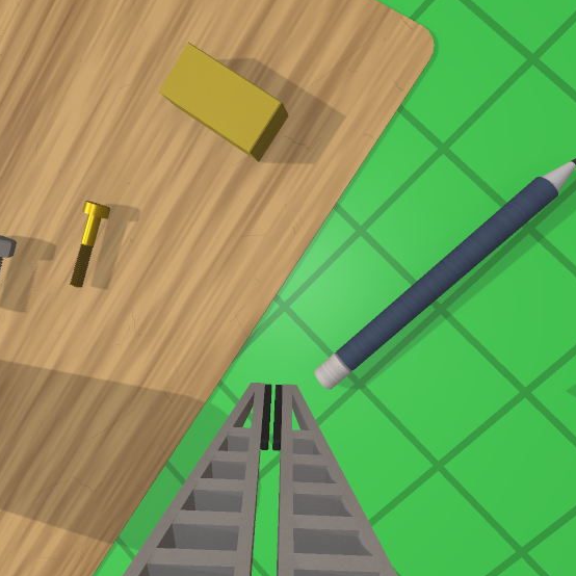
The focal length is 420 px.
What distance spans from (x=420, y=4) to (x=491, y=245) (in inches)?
4.23

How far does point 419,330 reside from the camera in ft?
0.60

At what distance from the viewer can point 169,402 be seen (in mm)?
204

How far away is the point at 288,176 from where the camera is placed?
190 mm

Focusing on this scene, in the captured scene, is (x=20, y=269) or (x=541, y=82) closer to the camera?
(x=541, y=82)

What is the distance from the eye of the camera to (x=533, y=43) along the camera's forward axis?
17.1 cm

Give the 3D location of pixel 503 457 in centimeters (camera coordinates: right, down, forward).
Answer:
(9.2, 7.2, 17.9)

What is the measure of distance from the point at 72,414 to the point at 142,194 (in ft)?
0.39

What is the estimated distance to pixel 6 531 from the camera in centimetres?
22.4

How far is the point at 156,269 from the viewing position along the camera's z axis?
203 mm

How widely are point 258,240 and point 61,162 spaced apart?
0.11 meters

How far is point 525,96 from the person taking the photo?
0.17 meters

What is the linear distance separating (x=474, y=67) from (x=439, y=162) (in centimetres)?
4.1

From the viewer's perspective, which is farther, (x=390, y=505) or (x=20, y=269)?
(x=20, y=269)

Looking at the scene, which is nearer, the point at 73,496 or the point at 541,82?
the point at 541,82

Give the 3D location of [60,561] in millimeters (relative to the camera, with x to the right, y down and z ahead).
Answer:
(-118, 143, 219)

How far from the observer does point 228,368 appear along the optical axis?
0.655 ft
